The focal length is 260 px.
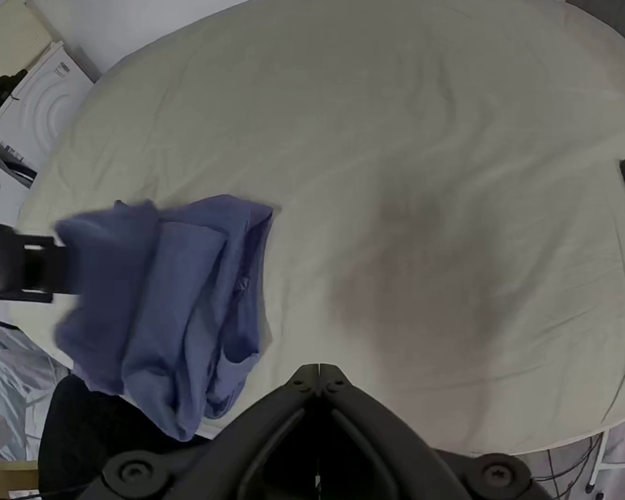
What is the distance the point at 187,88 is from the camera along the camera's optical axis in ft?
1.28

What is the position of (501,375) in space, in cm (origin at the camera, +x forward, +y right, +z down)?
(14.1, 13.4, 9.0)

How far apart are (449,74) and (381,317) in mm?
301

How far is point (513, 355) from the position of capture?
0.14 metres

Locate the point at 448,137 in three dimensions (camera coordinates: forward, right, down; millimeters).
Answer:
(221, 132, -111)

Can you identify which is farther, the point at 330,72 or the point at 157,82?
the point at 157,82

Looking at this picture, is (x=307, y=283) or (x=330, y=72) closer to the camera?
(x=307, y=283)

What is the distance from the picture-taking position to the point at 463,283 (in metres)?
0.17

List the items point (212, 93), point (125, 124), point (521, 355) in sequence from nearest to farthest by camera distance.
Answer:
1. point (521, 355)
2. point (212, 93)
3. point (125, 124)

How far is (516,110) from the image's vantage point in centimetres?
21.0

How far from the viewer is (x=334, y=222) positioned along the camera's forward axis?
0.713 feet

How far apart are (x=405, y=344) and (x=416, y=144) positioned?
7.11 inches

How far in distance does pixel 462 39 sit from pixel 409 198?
32.3 cm

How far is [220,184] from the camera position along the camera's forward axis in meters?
0.27

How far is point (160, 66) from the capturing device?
0.52 meters

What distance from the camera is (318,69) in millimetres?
308

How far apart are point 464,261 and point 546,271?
7.5cm

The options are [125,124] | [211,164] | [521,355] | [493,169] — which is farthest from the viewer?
[125,124]

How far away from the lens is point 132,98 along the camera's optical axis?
0.47 metres

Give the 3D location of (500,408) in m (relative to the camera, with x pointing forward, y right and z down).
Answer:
(0.133, 0.133, 0.113)

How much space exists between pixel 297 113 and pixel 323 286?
0.670 ft

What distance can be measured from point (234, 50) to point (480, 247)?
21.14 inches

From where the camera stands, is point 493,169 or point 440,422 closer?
point 440,422
